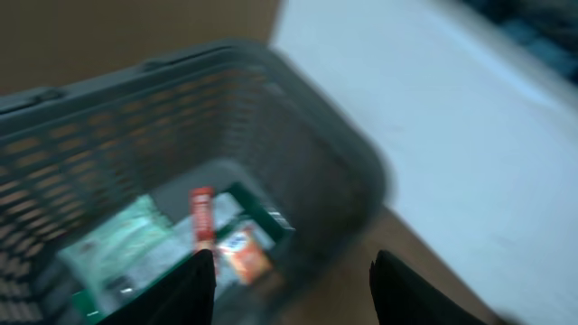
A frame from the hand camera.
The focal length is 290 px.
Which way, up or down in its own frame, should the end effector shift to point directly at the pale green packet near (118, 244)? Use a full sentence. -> In gripper coordinates, pointing straight at the pale green packet near (118, 244) requires the gripper to move down.
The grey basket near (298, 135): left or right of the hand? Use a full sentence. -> To reach the grey basket near (298, 135), the hand has to go right.
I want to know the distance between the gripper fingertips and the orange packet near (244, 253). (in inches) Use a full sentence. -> From the fingertips, the distance to the orange packet near (244, 253) comes to 15.5 inches.
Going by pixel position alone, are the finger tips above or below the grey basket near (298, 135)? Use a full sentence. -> The finger tips appear below the grey basket near (298, 135) in the photo.
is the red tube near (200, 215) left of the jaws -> Yep
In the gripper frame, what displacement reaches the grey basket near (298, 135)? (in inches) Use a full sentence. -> The hand-frame displacement from the fingertips to the grey basket near (298, 135) is 0.4 inches right, 3.3 inches down and 13.3 inches forward.
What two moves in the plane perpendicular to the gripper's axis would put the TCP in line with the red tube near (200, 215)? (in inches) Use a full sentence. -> To center the red tube near (200, 215) on the tool axis, the gripper moves 6.0 inches left and 8.9 inches down.
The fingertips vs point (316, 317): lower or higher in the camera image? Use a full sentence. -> The fingertips are higher in the camera image.
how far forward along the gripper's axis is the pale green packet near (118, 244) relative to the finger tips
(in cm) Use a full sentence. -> To be level with the pale green packet near (118, 244), the gripper must still advance 26.2 centimetres.
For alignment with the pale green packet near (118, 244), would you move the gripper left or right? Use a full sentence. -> Relative to the gripper, the pale green packet near (118, 244) is on the left.
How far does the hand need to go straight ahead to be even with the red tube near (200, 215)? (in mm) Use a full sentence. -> Counting only the direction the gripper points, the red tube near (200, 215) is ahead of the jaw tips by 335 millimetres.
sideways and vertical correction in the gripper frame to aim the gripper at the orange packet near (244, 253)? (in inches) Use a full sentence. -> To center the orange packet near (244, 253) on the tool axis, the gripper moves 2.9 inches left and 10.3 inches down.
